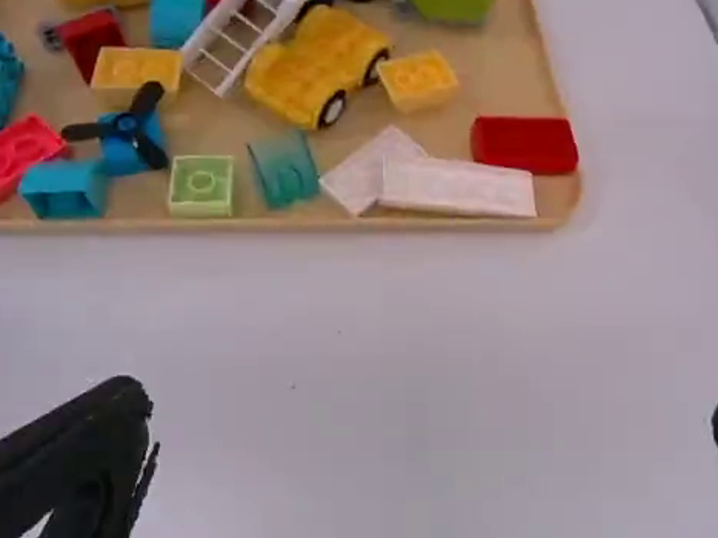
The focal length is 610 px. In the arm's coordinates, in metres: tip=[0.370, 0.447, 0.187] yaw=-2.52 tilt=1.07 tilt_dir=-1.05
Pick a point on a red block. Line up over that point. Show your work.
Red block: pixel (534, 145)
Where the gripper would land: (349, 537)
Error right in the picture ≈ 0.099 m
Error up in the picture ≈ 0.218 m
Picture right, in the arm's axes = (cos(yaw), sin(yaw)) = (cos(-2.52), sin(-2.52)) = (-0.813, -0.582)
Picture up, in the arm's axes = (-sin(yaw), cos(yaw)) = (0.582, -0.813)
Move = error right * picture right + error up * picture up = 0.099 * (-0.813, -0.582) + 0.218 * (0.582, -0.813) = (0.046, -0.235) m
Goal = tip + move = (0.370, 0.447) + (0.046, -0.235) = (0.416, 0.212) m
Distance to move = sqrt(0.046^2 + (-0.235)^2) = 0.239 m
Lined up to begin with (within 0.02 m)? 0.239 >= 0.02, so no
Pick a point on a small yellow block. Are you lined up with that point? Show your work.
Small yellow block: pixel (418, 80)
Where the gripper would land: (349, 537)
Error right in the picture ≈ 0.023 m
Error up in the picture ≈ 0.263 m
Picture right, in the arm's axes = (cos(yaw), sin(yaw)) = (cos(-2.52), sin(-2.52)) = (-0.813, -0.582)
Picture up, in the arm's axes = (-sin(yaw), cos(yaw)) = (0.582, -0.813)
Move = error right * picture right + error up * picture up = 0.023 * (-0.813, -0.582) + 0.263 * (0.582, -0.813) = (0.134, -0.227) m
Goal = tip + move = (0.370, 0.447) + (0.134, -0.227) = (0.504, 0.220) m
Distance to move = sqrt(0.134^2 + (-0.227)^2) = 0.264 m
Lined up (within 0.02 m)? 0.264 >= 0.02, so no
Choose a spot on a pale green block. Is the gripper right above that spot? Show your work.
Pale green block: pixel (200, 194)
Where the gripper would land: (349, 537)
Error right in the picture ≈ -0.095 m
Error up in the picture ≈ 0.159 m
Picture right, in the arm's axes = (cos(yaw), sin(yaw)) = (cos(-2.52), sin(-2.52)) = (-0.813, -0.582)
Picture up, in the arm's axes = (-sin(yaw), cos(yaw)) = (0.582, -0.813)
Move = error right * picture right + error up * picture up = -0.095 * (-0.813, -0.582) + 0.159 * (0.582, -0.813) = (0.170, -0.074) m
Goal = tip + move = (0.370, 0.447) + (0.170, -0.074) = (0.540, 0.373) m
Distance to move = sqrt(0.170^2 + (-0.074)^2) = 0.185 m
Lined up (within 0.02 m)? 0.185 >= 0.02, so no
